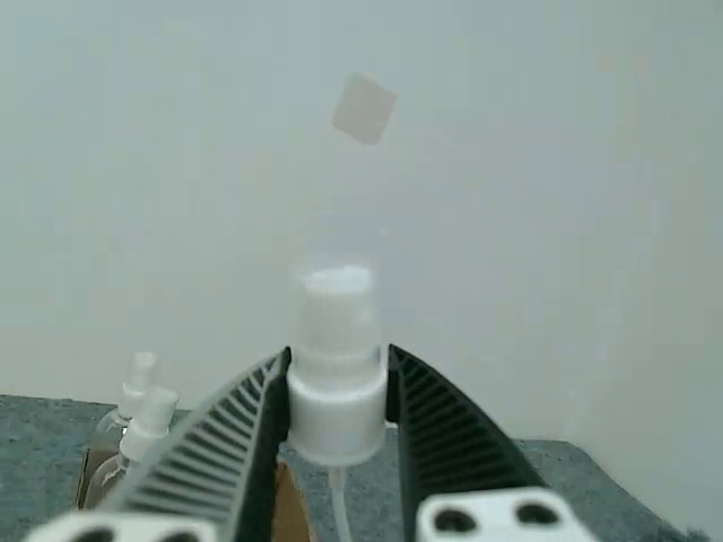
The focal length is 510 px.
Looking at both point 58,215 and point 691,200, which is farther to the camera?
point 691,200

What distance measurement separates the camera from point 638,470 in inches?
29.42

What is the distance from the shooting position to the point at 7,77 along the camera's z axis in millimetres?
407

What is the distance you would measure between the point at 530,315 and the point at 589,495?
10.44 inches

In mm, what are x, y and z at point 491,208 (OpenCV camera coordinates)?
(167, -83, 643)

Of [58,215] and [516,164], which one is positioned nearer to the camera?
[58,215]

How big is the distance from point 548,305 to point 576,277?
0.059 metres

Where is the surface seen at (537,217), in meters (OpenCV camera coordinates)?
(0.235, -0.076, 0.678)

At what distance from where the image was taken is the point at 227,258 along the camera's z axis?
0.527m

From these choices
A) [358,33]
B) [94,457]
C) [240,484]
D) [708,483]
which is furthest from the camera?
[708,483]

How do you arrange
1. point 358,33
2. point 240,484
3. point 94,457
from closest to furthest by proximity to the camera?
point 240,484 → point 94,457 → point 358,33

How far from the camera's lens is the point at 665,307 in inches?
29.39

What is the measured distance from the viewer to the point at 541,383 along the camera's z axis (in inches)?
31.14

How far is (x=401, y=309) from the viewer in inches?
25.09

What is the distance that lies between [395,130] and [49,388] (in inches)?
17.27

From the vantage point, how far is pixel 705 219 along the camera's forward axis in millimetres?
724

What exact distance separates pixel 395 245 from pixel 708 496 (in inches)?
20.82

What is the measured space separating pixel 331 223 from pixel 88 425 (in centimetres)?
31.2

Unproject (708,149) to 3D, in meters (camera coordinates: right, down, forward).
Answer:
(0.517, -0.185, 0.756)

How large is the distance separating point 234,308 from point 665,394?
2.012ft

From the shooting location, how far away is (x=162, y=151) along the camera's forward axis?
1.543ft

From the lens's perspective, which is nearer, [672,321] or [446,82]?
[446,82]

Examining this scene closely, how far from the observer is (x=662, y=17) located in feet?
2.144
